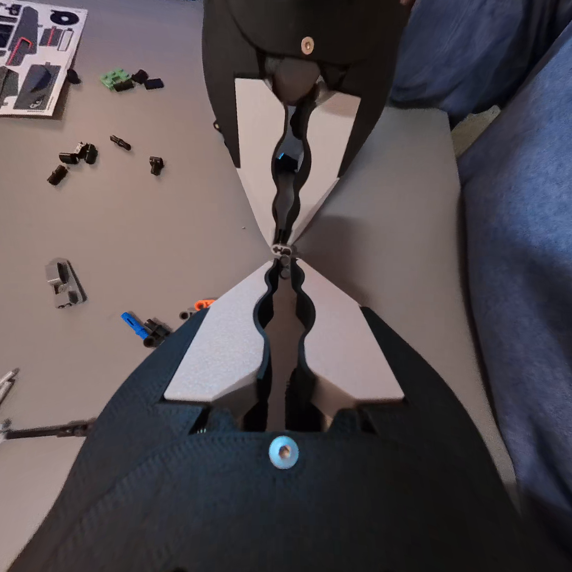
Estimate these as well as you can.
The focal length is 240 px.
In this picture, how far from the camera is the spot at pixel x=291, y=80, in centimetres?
13.2 centimetres
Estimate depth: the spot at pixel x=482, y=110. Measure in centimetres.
28.3 centimetres
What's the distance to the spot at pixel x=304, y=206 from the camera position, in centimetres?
15.8 centimetres
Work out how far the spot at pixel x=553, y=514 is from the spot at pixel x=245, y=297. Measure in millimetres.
251 millimetres
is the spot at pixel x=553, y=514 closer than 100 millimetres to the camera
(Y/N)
N
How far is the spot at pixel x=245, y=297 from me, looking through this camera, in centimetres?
10.0 centimetres
